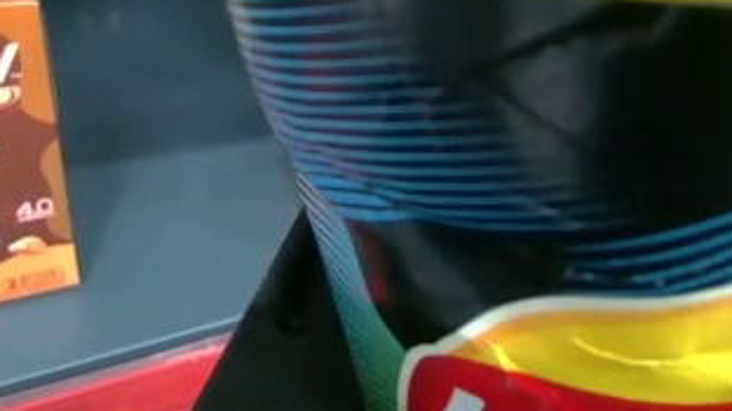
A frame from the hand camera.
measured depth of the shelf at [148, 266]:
41.7 centimeters.
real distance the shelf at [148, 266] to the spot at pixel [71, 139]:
9.6 centimeters.
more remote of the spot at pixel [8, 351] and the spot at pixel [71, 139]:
The spot at pixel [71, 139].
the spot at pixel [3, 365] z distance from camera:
37.6 centimeters.
